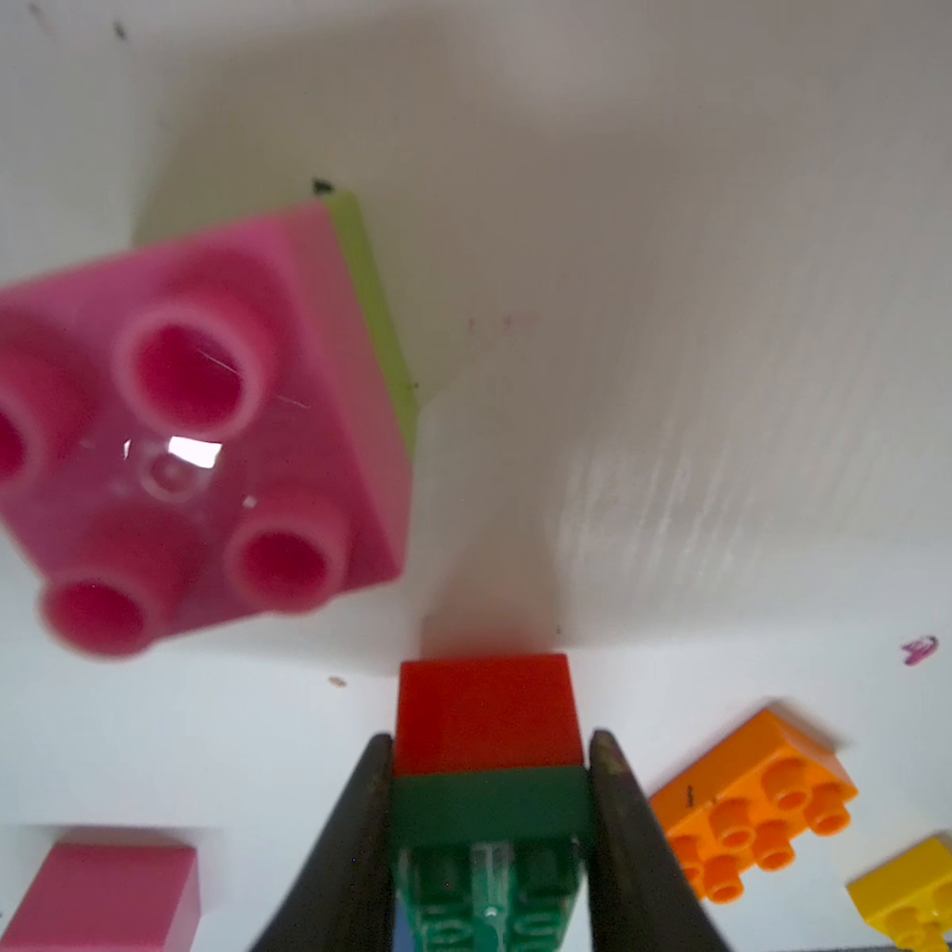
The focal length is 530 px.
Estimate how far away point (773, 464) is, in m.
0.102
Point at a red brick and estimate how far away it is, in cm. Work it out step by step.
Pixel: (485, 712)
Endpoints: (398, 718), (575, 709)
Apparent size = sqrt((575 - 398)**2 + (718 - 709)**2) = 177 px
True size ~ 3.0 cm
Distance from the camera = focal length * true size / apparent size = 530 * 3.0 / 177 = 9.0 cm
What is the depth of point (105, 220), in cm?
7.2
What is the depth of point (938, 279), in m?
0.088
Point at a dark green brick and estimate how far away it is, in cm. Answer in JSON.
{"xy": [489, 811], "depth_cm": 8.0}
